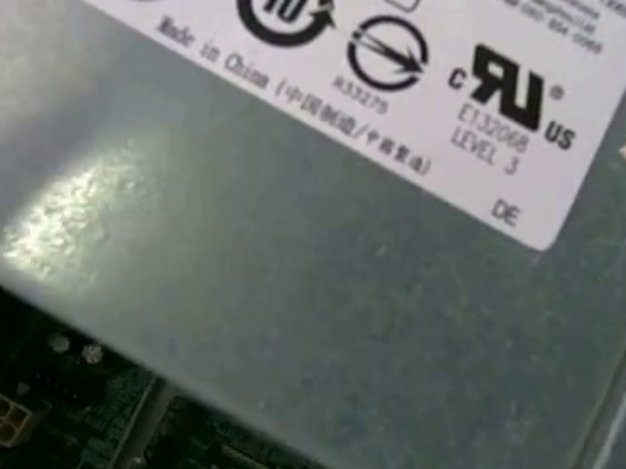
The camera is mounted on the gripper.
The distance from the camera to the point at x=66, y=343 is 176mm.
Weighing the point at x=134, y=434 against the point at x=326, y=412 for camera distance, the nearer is the point at x=326, y=412.
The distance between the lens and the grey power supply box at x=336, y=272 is 45mm.
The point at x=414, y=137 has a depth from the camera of 47mm.
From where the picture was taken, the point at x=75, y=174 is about 46mm away.
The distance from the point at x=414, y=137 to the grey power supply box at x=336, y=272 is 11mm.
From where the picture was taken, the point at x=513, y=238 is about 46mm away.
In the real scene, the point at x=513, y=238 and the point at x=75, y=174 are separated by 30mm, point to point.
